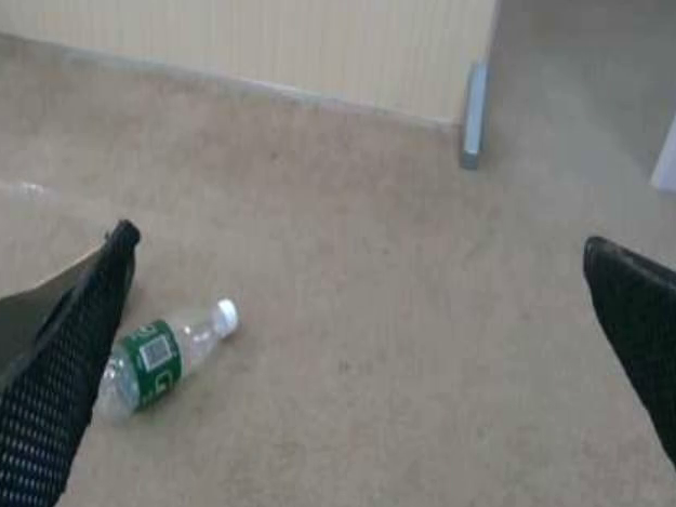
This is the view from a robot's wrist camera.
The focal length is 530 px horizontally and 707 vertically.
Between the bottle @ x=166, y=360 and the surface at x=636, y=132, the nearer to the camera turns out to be the bottle @ x=166, y=360.
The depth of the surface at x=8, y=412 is 75 mm.
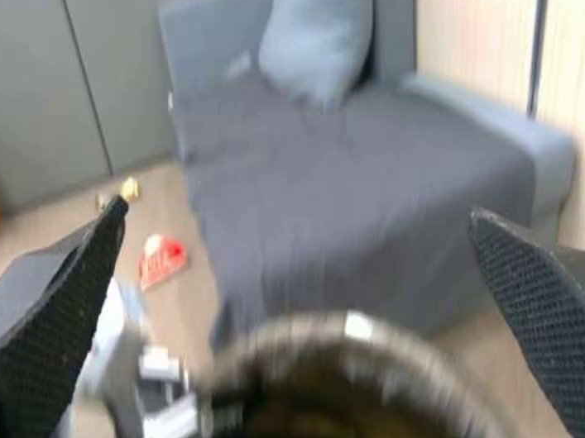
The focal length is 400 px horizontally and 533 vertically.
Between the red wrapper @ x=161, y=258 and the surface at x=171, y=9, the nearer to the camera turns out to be the red wrapper @ x=161, y=258.
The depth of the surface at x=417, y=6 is 1270 mm.
